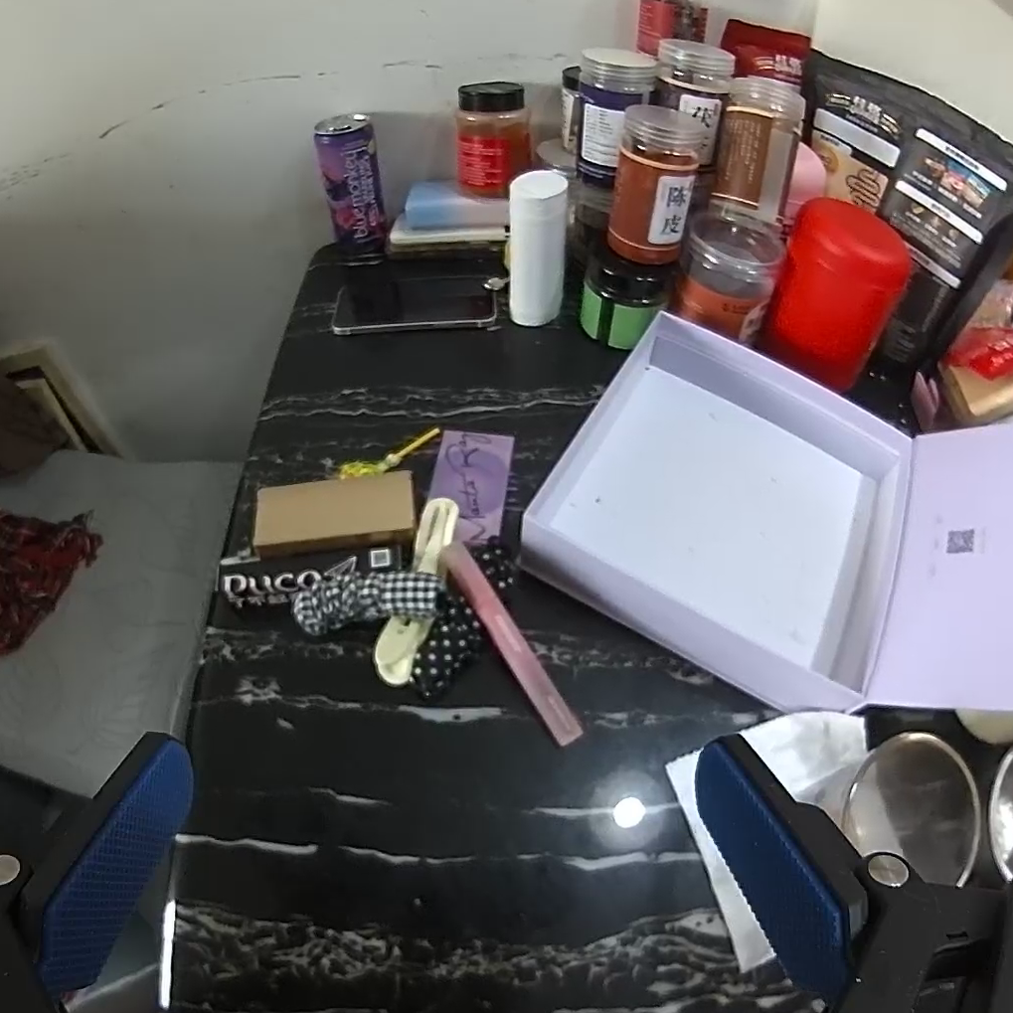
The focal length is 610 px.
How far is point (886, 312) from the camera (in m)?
0.353
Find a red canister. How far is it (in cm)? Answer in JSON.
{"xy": [846, 270], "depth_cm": 33.7}
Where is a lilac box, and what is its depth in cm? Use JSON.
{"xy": [824, 558], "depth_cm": 36.7}
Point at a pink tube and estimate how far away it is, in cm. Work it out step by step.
Location: (526, 666)
Opposite edges: (447, 546), (572, 739)
Apparent size = √((572 - 447)² + (739 - 546)²) = 230 px
Real size ≈ 13.0 cm
Distance from the camera = focal length × real size / apparent size = 610 × 13.0 / 230 = 34.5 cm
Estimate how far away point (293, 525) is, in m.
0.366
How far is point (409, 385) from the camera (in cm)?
46.9
